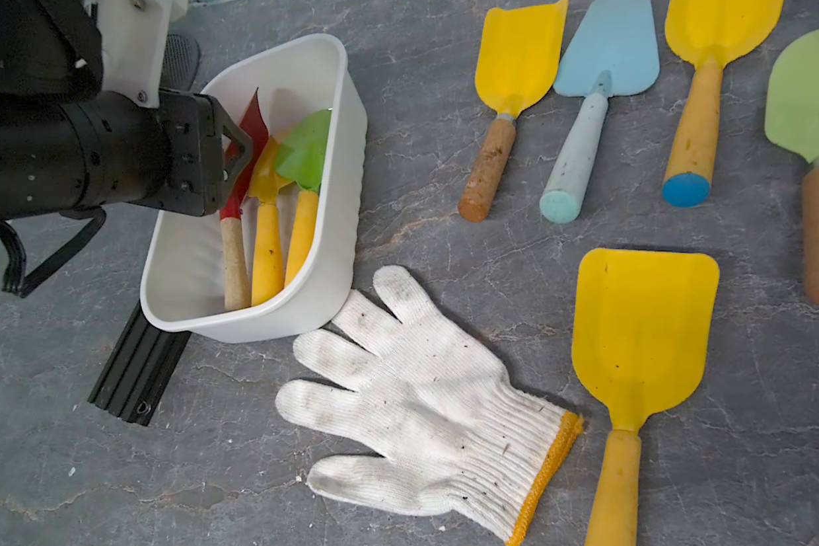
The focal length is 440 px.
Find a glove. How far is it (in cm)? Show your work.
Location: (422, 400)
Edge pixels: (305, 333), (528, 525)
Size in the image = √((528 − 305)² + (525 − 333)²) = 294 px
True size ≈ 20.6 cm
Distance from the camera = focal length × true size ÷ size in the image = 440 × 20.6 ÷ 294 = 30.8 cm
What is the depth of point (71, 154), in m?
0.218
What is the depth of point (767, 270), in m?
0.260
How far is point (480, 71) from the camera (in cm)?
37.2
